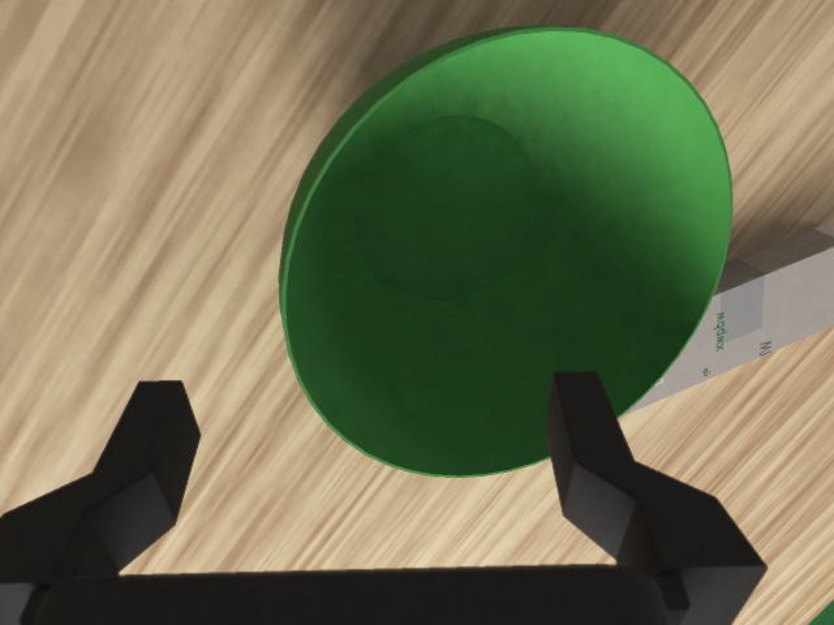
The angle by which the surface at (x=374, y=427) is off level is 80 degrees.
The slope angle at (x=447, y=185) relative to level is 0 degrees.
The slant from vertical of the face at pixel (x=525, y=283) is 48 degrees.
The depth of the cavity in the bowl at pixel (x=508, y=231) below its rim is 71 mm.
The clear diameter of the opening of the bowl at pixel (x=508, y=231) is 154 mm.
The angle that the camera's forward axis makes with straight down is 34 degrees.
